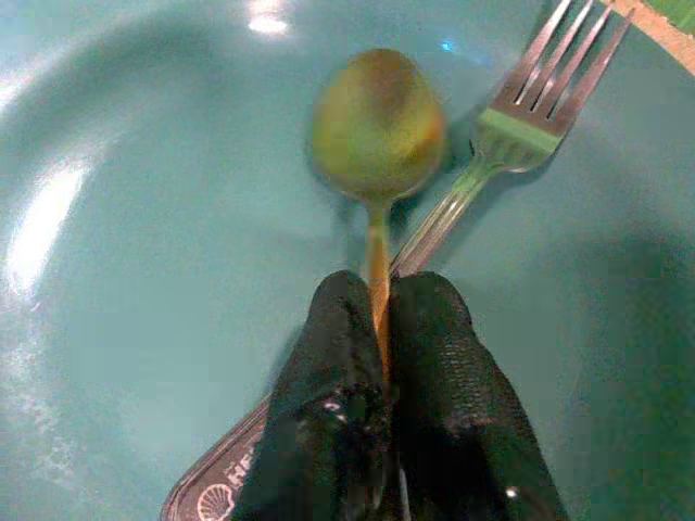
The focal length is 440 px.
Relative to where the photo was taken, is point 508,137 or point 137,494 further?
point 508,137

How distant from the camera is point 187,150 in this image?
0.394 feet

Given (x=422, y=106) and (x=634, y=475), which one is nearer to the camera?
(x=634, y=475)

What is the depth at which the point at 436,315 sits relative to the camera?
76 mm

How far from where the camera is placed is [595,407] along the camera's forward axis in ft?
0.322

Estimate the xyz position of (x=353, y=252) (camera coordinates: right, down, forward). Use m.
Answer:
(0.002, -0.001, 0.113)

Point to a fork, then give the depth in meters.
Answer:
(510, 135), 0.114 meters

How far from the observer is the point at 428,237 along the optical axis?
11.0cm

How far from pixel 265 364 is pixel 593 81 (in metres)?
0.109

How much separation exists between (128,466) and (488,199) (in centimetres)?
10.6

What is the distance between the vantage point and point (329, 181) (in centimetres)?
11.7

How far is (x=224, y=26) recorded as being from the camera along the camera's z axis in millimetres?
122

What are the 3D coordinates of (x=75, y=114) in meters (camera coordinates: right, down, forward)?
(-0.072, -0.037, 0.115)

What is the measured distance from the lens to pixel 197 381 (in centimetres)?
10.3

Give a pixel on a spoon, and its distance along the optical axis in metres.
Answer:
(377, 124), 0.113 metres

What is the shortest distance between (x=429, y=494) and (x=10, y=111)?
0.127 m

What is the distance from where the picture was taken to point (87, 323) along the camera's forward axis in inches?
4.22

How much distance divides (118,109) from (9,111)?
24 millimetres

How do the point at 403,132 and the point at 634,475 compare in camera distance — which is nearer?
the point at 634,475
